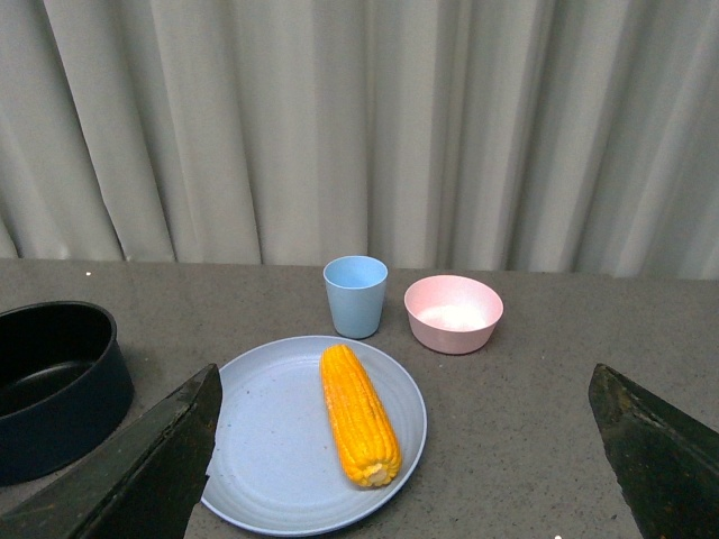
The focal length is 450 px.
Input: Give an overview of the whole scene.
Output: A light-coloured plate holding an ear of corn sits on a brownish-grey tabletop, with a blue cup and a pink bowl-like container behind it. A dark round container is partly visible at the left, and grey curtains hang in the background. Two dark gripper fingers reach in from the lower left and lower right.
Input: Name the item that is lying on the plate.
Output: A yellow ear of corn is lying on the plate.
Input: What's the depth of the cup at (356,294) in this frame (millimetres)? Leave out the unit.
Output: 513
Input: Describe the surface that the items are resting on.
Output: The items rest on a flat, brownish-grey tabletop with small specks on it.
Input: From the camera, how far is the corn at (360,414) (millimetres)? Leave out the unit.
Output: 389
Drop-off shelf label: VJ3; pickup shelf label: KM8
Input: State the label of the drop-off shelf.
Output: VJ3
